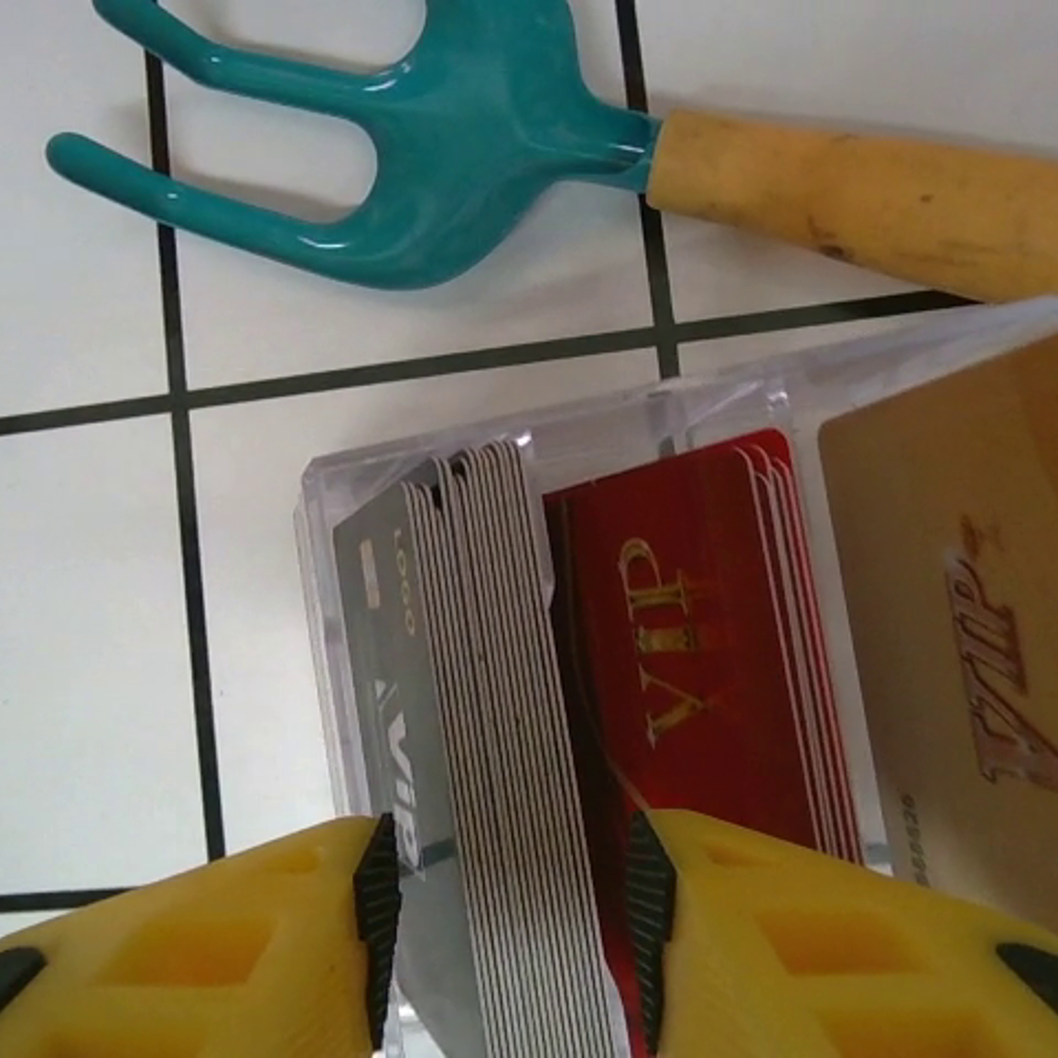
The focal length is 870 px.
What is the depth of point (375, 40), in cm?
17.6
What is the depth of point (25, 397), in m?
0.184
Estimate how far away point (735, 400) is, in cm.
16.4
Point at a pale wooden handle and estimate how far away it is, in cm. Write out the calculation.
Position in the image: (986, 225)
Edges: (917, 280), (938, 145)
Apparent size = √((938 − 917)² + (280 − 145)²) = 137 px
Actual size ≈ 2.1 cm
Distance = focal length × actual size ÷ apparent size = 870 × 2.1 ÷ 137 = 13.3 cm
